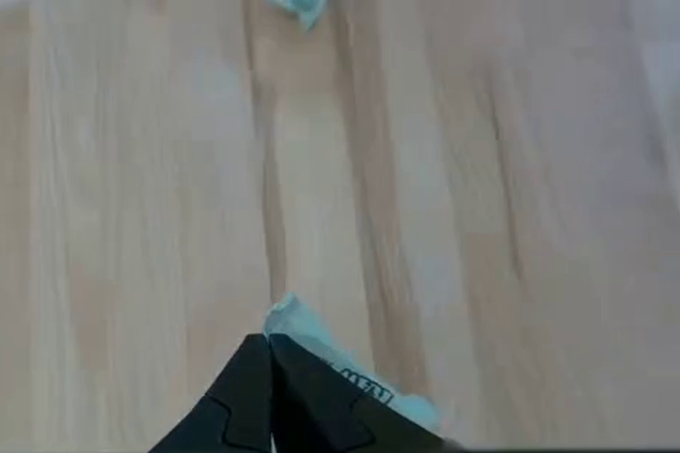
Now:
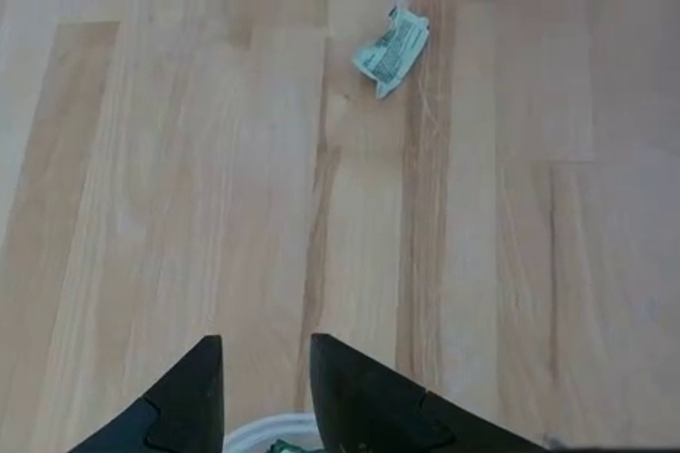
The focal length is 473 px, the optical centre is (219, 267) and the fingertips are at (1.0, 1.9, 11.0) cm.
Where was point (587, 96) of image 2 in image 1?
out of view
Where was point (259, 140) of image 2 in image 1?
[195, 101]
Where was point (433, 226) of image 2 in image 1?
[379, 150]
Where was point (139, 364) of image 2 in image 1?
[120, 354]
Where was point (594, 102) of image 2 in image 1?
out of view
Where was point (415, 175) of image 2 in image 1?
[354, 101]
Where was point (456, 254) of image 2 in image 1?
[407, 175]
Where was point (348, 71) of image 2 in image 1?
[268, 10]
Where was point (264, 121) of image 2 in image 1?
[195, 80]
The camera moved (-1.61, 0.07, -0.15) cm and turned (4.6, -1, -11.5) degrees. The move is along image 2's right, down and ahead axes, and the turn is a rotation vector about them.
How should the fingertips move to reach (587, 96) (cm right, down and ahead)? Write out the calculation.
Match in image 1: out of view, so can't triangulate
Depth ≈ 25.0 cm
Right of the camera ≈ 19.8 cm
Down from the camera ≈ -9.1 cm
Offset = (right, down, depth) - fingertips = (19.8, -9.1, 25.0) - (1.0, 1.9, 11.0) = (18.8, -11.0, 14.0) cm
Would closing now pinch that exact spot? no
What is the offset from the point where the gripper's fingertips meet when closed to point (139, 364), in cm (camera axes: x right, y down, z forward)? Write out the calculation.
Match in image 1: (120, 354)
Lens distortion: small
Without the rotation = (120, 354) rotated by (-4.6, 1, 11.5) degrees = (108, 372)
Disparity in x = 108 - 139 = -31 px
Pixels from centre = 108 - 219 = -111 px
Depth = (focal length * move right - pixels from centre * move ahead) / disparity = (473 * (-1.61) - (-111) * (-0.15)) / (-31) = (-761.53 - 16.65) / (-31) = -778.18 / (-31) = 25.1 cm
Right of the camera = (x - centre x) * depth / focal length = (139 - 219) * 25.1 / 473 = -4.2 cm
Down from the camera = (y - centre y) * depth / focal length = (364 - 267) * 25.1 / 473 = 5.1 cm
Offset = (right, down, depth) - fingertips = (-4.2, 5.1, 25.1) - (1.0, 1.9, 11.0) = (-5.2, 3.2, 14.1) cm
Would closing now pinch that exact spot? no
